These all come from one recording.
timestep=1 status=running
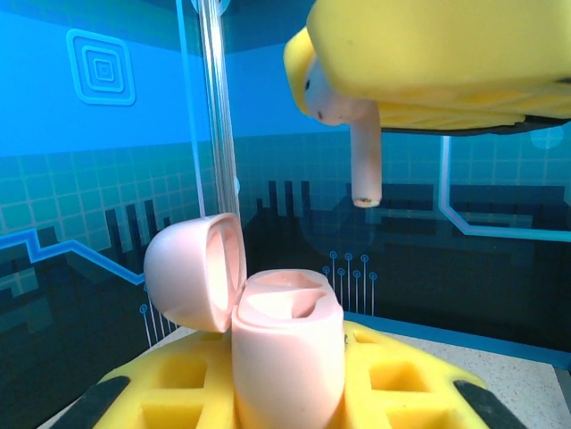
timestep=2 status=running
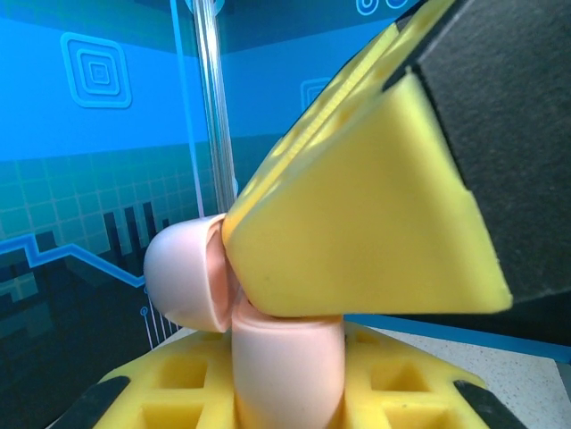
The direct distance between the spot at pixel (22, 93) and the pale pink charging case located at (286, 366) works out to sixty-one centimetres.
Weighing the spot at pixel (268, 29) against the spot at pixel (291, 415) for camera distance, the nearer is the spot at pixel (291, 415).
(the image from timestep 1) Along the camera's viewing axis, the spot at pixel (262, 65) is seventy-seven centimetres out.
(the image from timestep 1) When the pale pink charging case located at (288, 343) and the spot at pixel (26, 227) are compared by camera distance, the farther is the spot at pixel (26, 227).
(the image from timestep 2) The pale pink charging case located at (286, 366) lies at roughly six centimetres from the camera.
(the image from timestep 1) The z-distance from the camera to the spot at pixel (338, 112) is seven centimetres.
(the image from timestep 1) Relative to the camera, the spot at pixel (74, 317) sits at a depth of fifty-seven centimetres.
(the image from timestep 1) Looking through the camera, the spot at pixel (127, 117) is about sixty-four centimetres away.
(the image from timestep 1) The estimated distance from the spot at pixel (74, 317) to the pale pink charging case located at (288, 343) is sixty-four centimetres.
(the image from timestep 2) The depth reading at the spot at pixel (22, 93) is fifty centimetres.
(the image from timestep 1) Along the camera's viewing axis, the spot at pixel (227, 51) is eighty-one centimetres out.
